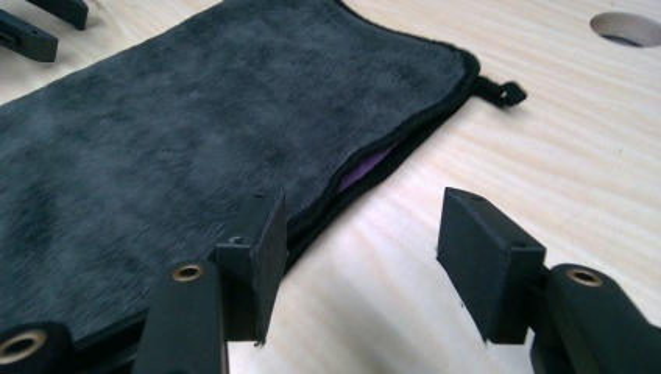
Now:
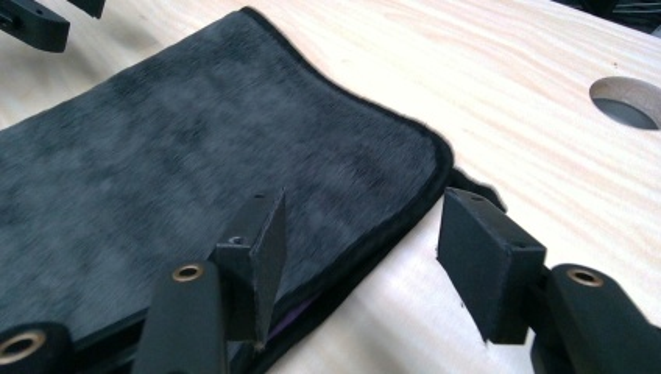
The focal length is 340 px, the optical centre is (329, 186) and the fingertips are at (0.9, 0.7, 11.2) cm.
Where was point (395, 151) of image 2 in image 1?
[431, 62]
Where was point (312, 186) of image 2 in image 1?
[366, 87]
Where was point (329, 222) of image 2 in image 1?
[383, 109]
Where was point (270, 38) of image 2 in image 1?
out of view
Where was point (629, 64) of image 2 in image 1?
[624, 3]
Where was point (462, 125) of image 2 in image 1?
[483, 50]
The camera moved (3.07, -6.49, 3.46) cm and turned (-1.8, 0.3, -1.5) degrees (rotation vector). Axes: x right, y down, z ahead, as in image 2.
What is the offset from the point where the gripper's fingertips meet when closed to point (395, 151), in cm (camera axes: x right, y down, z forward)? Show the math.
Same point in image 1: (431, 62)
Lens distortion: small
With the camera's turn undone = (431, 62) rotated by (1.8, -0.3, 1.5) degrees = (434, 53)
Disparity in y = 53 − 151 = -98 px
Pixels from centre = 53 − 186 = -133 px
Depth = (focal length × move down − pixels from centre × move ahead) / disparity = (340 × (-6.49) − (-133) × 3.46) / (-98) = (-2206.6 − (-460.18)) / (-98) = -1746.42 / (-98) = 17.8 cm
Right of the camera = (x − centre x) × depth / focal length = (395 − 329) × 17.8 / 340 = 3.5 cm
Down from the camera = (y − centre y) × depth / focal length = (151 − 186) × 17.8 / 340 = -1.8 cm
Offset = (right, down, depth) − fingertips = (3.5, -1.8, 17.8) − (0.9, 0.7, 11.2) = (2.6, -2.5, 6.6) cm
Is that point where the fingertips would close? no
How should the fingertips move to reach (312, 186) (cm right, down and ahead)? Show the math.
Same point in image 1: (366, 87)
Lens distortion: small
With the camera's turn undone = (366, 87) rotated by (1.8, -0.3, 1.5) degrees = (367, 76)
Disparity in y = 76 − 186 = -110 px
Pixels from centre = 76 − 186 = -110 px
Depth = (focal length × move down − pixels from centre × move ahead) / disparity = (340 × (-6.49) − (-110) × 3.46) / (-110) = (-2206.6 − (-380.6)) / (-110) = -1826 / (-110) = 16.6 cm
Right of the camera = (x − centre x) × depth / focal length = (312 − 329) × 16.6 / 340 = -0.8 cm
Down from the camera = (y − centre y) × depth / focal length = (186 − 186) × 16.6 / 340 = 0.0 cm
Offset = (right, down, depth) − fingertips = (-0.8, 0.0, 16.6) − (0.9, 0.7, 11.2) = (-1.7, -0.7, 5.4) cm
Is that point where the fingertips would close? no
